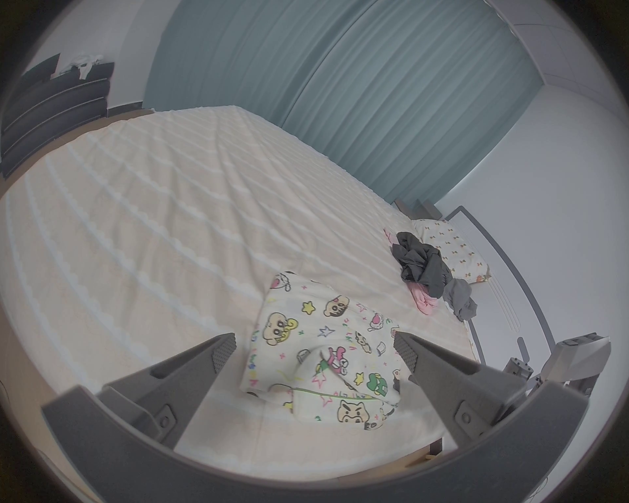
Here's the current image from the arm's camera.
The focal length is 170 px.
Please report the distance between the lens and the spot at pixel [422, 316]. The estimated depth of the spot at pixel [422, 316] from the camera is 20.4 inches.
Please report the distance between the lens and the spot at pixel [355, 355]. The estimated depth of the spot at pixel [355, 355] from the camera is 9.2 inches.
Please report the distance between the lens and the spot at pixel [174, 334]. The estimated depth of the spot at pixel [174, 334] from the camera is 6.3 inches.
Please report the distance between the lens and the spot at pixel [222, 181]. The estimated depth of the spot at pixel [222, 181] from the camera is 14.5 inches.
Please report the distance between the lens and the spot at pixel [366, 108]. The estimated depth of the spot at pixel [366, 108] from the camera is 42.3 inches.
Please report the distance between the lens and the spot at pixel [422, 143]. The estimated depth of the spot at pixel [422, 143] from the camera is 46.9 inches.
